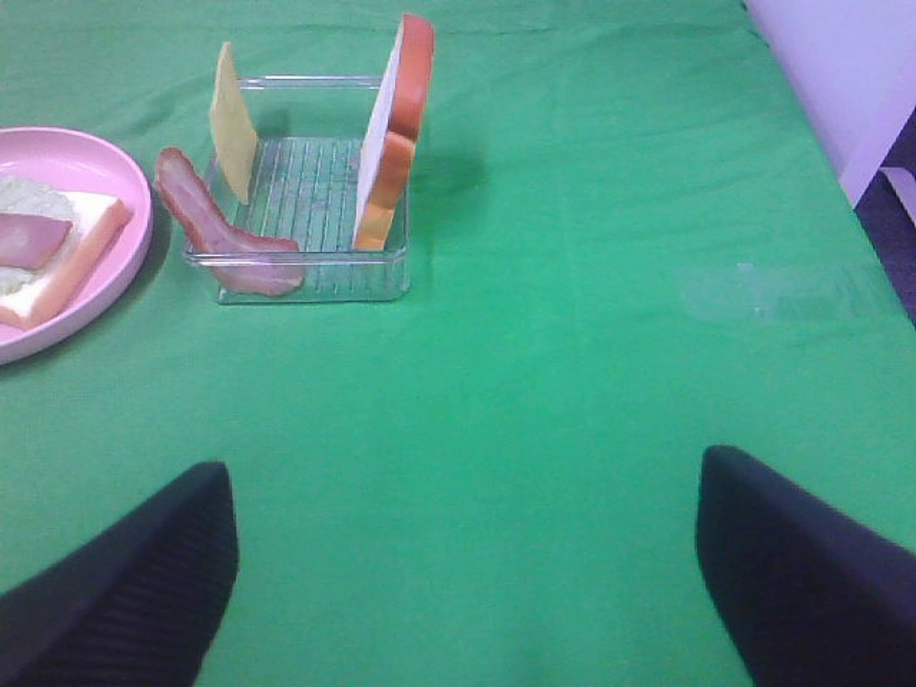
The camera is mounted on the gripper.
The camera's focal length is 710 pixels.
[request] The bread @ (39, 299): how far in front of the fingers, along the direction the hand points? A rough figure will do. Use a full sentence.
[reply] In the gripper's forward direction, the gap from the tips to the bread @ (39, 299) measures 309 millimetres.
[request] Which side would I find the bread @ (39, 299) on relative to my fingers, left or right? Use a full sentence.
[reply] To reach the bread @ (39, 299), the hand has to go left.
